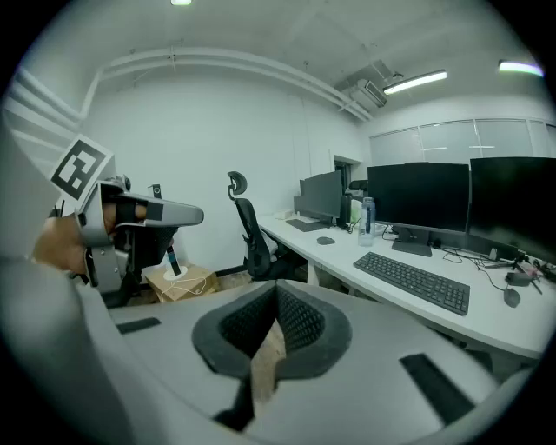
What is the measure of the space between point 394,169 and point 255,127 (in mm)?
1740

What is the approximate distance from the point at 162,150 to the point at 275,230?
5.194ft

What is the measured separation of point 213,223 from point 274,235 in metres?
0.888

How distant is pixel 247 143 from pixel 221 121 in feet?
1.510

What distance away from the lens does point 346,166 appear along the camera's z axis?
9.674ft

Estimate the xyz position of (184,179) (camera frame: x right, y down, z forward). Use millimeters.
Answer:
(-1077, -441, 1297)

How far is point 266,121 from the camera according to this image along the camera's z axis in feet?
5.440

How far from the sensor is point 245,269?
1738 mm

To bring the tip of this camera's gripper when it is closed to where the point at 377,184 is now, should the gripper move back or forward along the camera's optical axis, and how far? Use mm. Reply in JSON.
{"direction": "forward", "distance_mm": 504}

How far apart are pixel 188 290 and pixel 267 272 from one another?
2.076 feet

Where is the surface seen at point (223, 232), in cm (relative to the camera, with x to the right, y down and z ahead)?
(-68.0, 18.6, 156.8)

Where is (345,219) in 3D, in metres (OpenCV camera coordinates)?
(0.571, 0.015, 1.041)

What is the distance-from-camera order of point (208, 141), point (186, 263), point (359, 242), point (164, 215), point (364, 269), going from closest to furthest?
point (164, 215) → point (364, 269) → point (359, 242) → point (186, 263) → point (208, 141)

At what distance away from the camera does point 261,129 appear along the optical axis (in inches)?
64.81

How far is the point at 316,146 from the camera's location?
2.107m

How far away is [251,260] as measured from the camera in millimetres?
1052

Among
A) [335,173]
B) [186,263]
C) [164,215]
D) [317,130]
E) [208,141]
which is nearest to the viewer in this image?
[164,215]

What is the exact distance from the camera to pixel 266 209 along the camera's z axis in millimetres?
1802

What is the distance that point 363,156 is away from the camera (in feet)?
8.909

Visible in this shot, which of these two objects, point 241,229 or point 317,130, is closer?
point 241,229

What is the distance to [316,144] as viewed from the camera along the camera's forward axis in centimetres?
210.3

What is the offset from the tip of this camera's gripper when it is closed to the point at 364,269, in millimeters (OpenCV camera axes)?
(324, 138, 305)

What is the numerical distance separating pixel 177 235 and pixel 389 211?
6.333 feet

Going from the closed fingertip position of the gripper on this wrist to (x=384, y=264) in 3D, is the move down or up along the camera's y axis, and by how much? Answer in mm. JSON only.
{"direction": "down", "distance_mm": 122}

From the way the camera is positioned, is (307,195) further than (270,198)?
No

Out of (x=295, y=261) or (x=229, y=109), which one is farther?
(x=229, y=109)

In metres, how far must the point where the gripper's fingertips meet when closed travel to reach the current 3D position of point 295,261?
1.010
